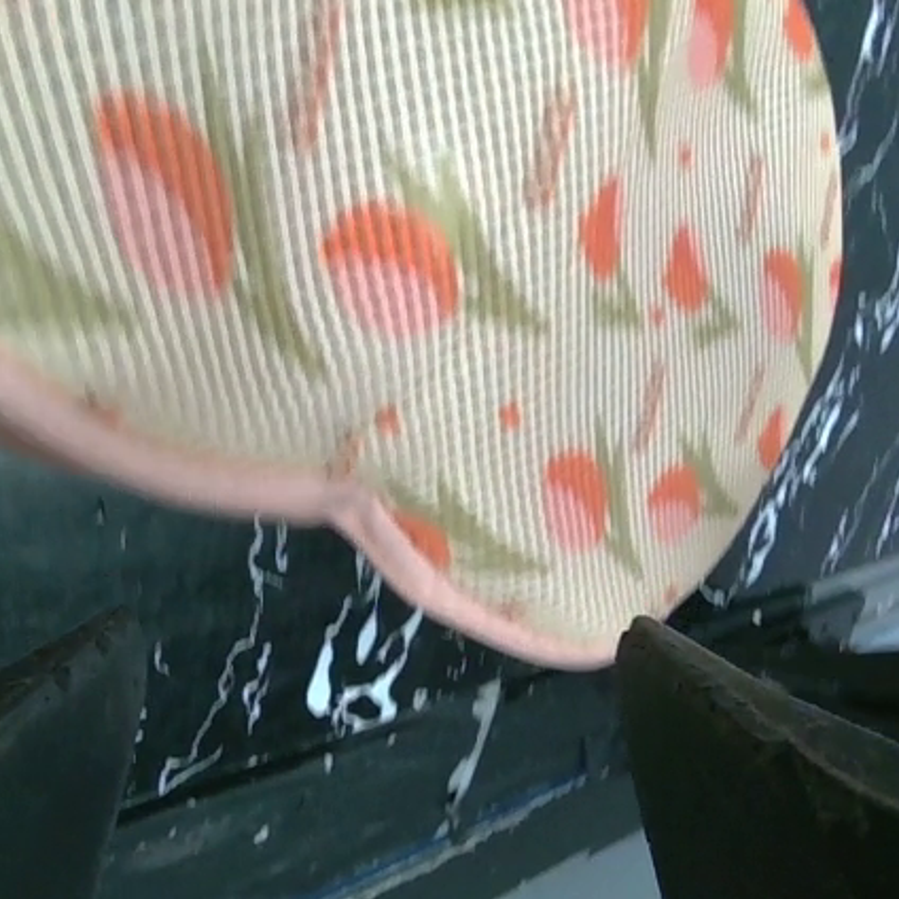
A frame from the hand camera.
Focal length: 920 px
Prompt: Robot, how far forward along the gripper's pointing direction is the floral laundry bag @ <365, 266> from your fingertips?
a. 1.8 inches b. 3.1 inches c. 1.0 inches d. 5.4 inches
Response: a.

